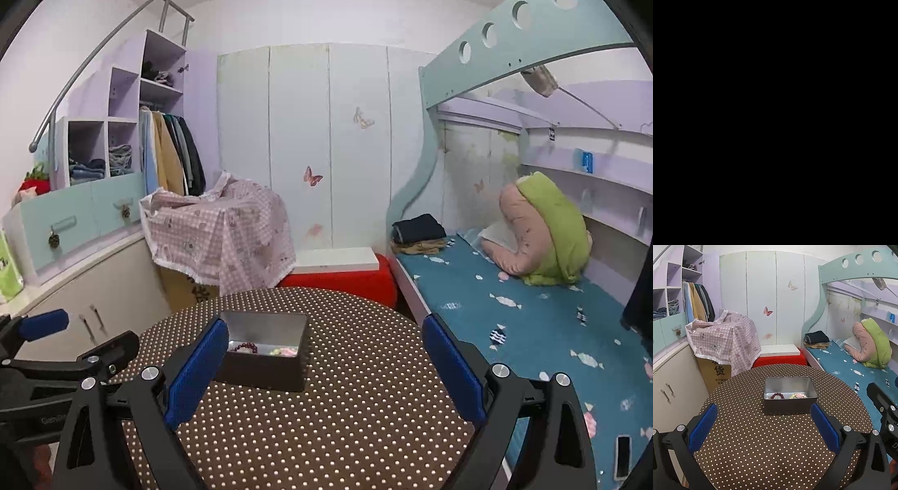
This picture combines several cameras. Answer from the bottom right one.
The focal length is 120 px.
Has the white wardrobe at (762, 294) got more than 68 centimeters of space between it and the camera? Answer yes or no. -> Yes
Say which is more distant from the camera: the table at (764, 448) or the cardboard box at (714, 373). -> That would be the cardboard box.
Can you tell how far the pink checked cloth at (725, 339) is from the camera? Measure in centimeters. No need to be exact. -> Estimated at 85 centimeters.
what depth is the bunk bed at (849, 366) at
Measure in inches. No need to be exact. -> It's roughly 45 inches from the lens.
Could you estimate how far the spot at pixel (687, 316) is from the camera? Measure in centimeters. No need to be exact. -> Roughly 84 centimeters.
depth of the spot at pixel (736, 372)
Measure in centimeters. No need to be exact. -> Around 95 centimeters.
